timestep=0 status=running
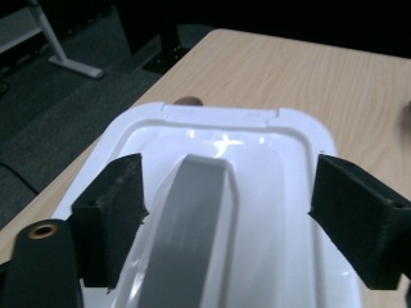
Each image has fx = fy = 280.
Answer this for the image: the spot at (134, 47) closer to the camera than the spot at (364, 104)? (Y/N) N.
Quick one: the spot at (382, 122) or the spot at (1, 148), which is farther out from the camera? The spot at (1, 148).
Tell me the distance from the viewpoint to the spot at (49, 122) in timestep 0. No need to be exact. 1.5 metres.
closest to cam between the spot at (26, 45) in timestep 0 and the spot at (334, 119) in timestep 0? The spot at (334, 119) in timestep 0.
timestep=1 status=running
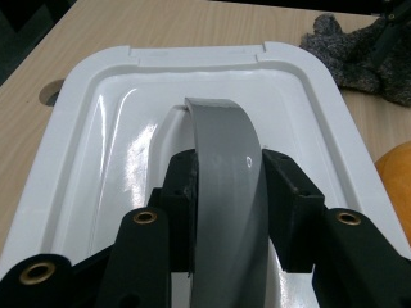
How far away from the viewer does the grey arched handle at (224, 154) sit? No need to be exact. 0.1 metres.
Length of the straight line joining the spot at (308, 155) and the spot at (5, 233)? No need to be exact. 0.3 metres.
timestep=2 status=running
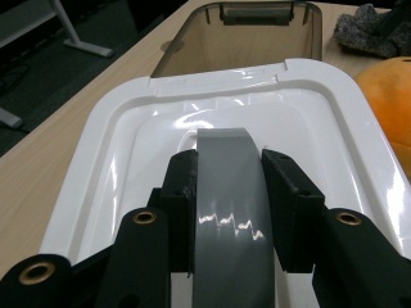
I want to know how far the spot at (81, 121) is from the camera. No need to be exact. 0.5 metres.
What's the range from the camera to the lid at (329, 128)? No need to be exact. 0.2 metres.
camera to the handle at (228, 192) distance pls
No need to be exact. 0.1 metres.
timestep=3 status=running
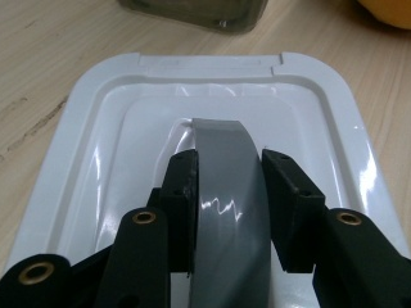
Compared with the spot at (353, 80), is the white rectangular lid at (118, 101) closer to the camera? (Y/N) Y.
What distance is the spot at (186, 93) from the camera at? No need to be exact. 0.2 metres.
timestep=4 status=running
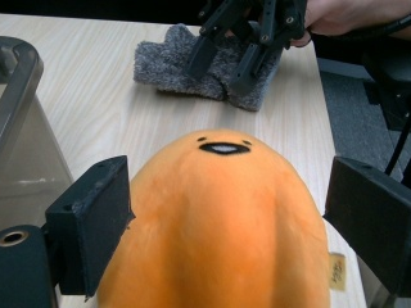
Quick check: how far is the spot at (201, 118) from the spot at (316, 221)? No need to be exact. 0.2 metres.
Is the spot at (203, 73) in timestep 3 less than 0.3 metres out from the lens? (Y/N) Y.
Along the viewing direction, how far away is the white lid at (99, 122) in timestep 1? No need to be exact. 0.2 metres.
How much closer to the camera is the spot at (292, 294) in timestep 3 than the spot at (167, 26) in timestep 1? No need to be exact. 0.3 metres.
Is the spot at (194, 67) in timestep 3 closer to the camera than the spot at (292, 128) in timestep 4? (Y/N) Y.
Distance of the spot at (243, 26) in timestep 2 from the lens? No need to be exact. 0.4 metres.
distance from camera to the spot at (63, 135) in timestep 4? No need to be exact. 0.3 metres.
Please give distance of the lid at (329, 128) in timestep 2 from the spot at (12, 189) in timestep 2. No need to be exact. 0.4 metres.
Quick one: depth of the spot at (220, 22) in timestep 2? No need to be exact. 0.4 metres.
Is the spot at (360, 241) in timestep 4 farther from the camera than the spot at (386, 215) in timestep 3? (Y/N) N.
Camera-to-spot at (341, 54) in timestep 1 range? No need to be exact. 0.3 metres.
